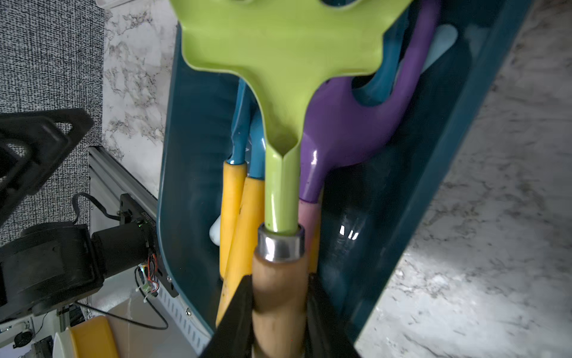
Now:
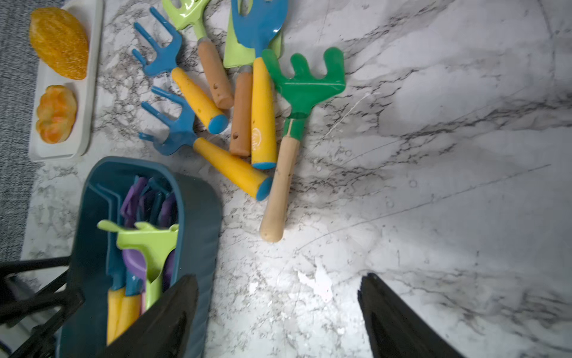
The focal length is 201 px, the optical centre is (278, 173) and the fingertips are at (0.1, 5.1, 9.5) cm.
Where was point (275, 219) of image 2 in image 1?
out of view
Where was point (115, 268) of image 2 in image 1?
[238, 131]
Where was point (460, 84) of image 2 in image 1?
out of view
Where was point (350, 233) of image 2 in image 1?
out of view
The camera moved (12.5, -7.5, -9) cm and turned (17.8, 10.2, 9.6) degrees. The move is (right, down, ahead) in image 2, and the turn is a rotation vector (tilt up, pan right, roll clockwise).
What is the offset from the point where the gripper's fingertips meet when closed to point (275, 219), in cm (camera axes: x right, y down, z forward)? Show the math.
Same point in image 1: out of view, so can't triangulate
Estimated depth ≈ 17.6 cm
Right of the camera ≈ -0.3 cm
Down from the camera ≈ 3.7 cm
Offset = (right, down, depth) - fingertips = (-0.3, 3.7, 17.6) - (0.1, 5.1, 9.5) = (-0.4, -1.4, 8.1) cm
Between the fingers? no
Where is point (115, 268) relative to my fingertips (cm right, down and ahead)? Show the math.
Same point in image 1: (238, 131)
Lens distortion: small
Corrected for the turn = (238, 131) rotated by (-17.8, -10.2, -9.6) degrees = (198, 204)
Shift in x = 198 - 115 = 83 px
Pixels from centre = 198 - 278 = -80 px
Depth = (focal length · move right - pixels from centre · move ahead) / shift = (201 · 12.5 - (-80) · (-9)) / 83 = (2512.5 - 720) / 83 = 1792.5 / 83 = 21.6 cm
Right of the camera ≈ -17.6 cm
Down from the camera ≈ 9.5 cm
Offset = (right, down, depth) - fingertips = (-17.6, 9.5, 21.6) - (0.1, 5.1, 9.5) = (-17.7, 4.4, 12.1) cm
Between the fingers? no
